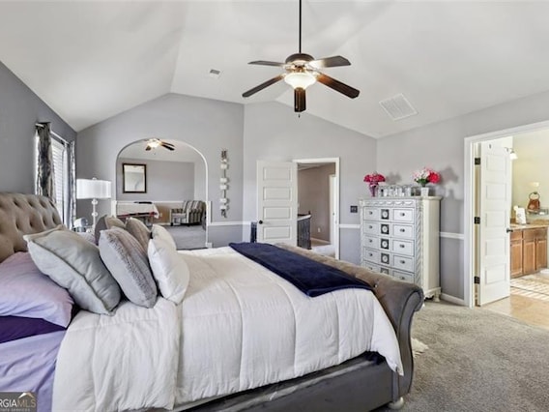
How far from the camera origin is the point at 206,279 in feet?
6.33

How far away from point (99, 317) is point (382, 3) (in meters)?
3.24

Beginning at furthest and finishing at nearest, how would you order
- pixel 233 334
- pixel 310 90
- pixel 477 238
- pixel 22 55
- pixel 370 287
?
pixel 310 90, pixel 477 238, pixel 22 55, pixel 370 287, pixel 233 334

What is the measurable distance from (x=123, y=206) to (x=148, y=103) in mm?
4807

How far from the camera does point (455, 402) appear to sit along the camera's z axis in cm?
186

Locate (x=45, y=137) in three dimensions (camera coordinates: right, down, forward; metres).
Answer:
(-2.22, -0.66, 2.91)

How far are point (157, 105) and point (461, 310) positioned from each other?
210 inches

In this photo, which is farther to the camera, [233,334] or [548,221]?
[548,221]

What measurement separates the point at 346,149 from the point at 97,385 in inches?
188

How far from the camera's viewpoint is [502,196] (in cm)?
384

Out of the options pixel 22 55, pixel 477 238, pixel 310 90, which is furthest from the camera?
pixel 310 90

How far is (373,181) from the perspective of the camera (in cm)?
454

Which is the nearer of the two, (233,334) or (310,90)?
(233,334)

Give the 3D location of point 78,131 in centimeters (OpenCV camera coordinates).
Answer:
(-296, -114, 451)

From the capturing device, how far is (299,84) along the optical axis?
2.54 metres

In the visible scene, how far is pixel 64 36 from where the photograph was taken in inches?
92.0

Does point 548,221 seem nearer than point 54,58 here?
No

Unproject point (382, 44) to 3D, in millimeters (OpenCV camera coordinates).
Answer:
(1183, -1761, 3111)

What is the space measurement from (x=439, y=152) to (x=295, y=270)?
3.16 m

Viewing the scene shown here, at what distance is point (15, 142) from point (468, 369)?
162 inches

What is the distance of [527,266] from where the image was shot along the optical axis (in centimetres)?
490

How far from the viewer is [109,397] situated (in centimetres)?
123

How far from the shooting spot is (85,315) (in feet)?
4.54
